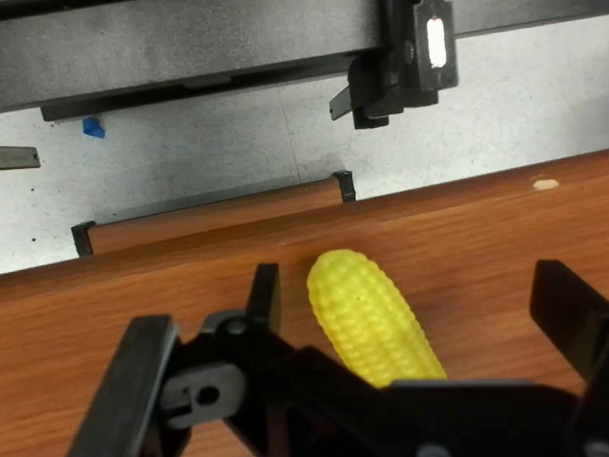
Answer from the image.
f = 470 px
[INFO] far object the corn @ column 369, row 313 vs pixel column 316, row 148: pixel column 316, row 148
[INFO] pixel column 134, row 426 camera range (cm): 8.4
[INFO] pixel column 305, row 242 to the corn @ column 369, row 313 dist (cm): 4.5
